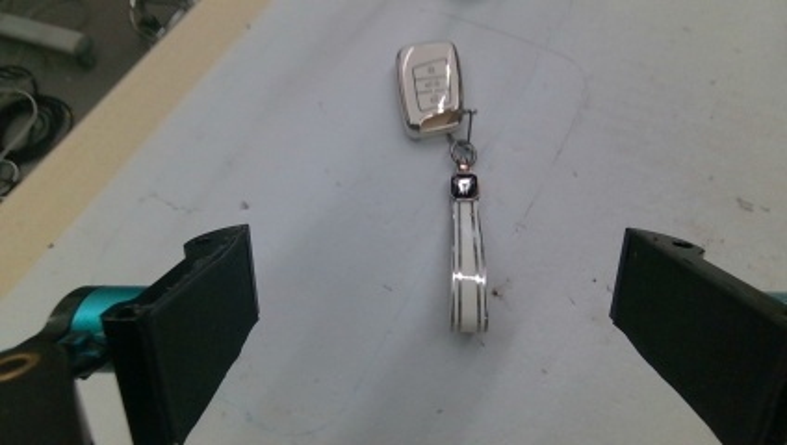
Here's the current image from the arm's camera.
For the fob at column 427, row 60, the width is 3.8 cm.
